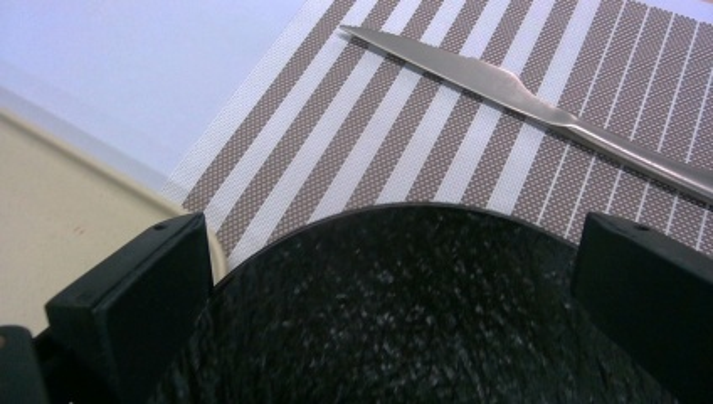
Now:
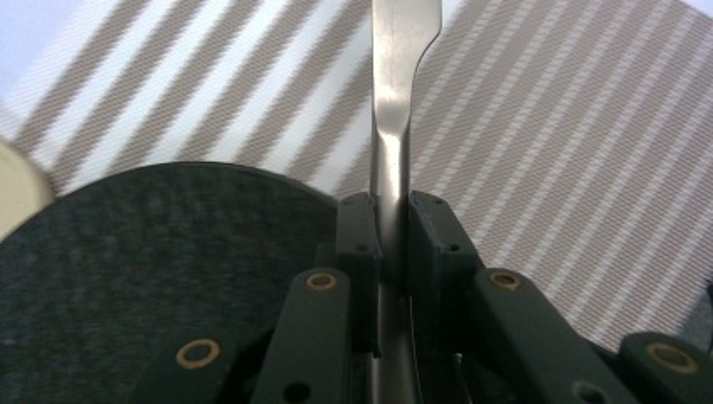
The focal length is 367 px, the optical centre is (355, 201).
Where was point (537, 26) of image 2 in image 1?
[647, 70]
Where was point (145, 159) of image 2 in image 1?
[312, 216]
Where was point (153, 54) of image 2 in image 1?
[309, 122]
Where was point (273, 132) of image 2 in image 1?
[434, 179]
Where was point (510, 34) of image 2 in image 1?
[626, 79]
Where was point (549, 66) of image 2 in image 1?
[670, 101]
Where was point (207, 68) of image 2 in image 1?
[361, 129]
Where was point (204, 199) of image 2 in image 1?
[401, 241]
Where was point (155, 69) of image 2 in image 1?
[312, 135]
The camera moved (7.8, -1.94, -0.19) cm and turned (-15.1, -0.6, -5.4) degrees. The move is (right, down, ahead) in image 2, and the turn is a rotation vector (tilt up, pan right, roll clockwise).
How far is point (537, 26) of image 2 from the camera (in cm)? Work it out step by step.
Same point in image 1: (647, 70)
Lens distortion: small
With the camera's turn undone = (647, 70) rotated by (15.1, 0.6, 5.4) degrees = (711, -21)
Shift in x = 711 − 537 = 174 px
Pixels from centre = 711 − 355 = 356 px
Depth = (focal length × move right − pixels from centre × move ahead) ÷ shift = (367 × 7.8 − 356 × (-0.19)) ÷ 174 = (2862.6 − (-67.64)) ÷ 174 = 2930.24 ÷ 174 = 16.8 cm
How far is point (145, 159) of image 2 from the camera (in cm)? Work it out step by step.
Same point in image 1: (312, 216)
Lens distortion: small
With the camera's turn undone = (312, 216) rotated by (15.1, 0.6, 5.4) degrees = (318, 114)
Shift in x = 318 − 145 = 173 px
Pixels from centre = 318 − 355 = -37 px
Depth = (focal length × move right − pixels from centre × move ahead) ÷ shift = (367 × 7.8 − (-37) × (-0.19)) ÷ 173 = (2862.6 − 7.03) ÷ 173 = 2855.57 ÷ 173 = 16.5 cm
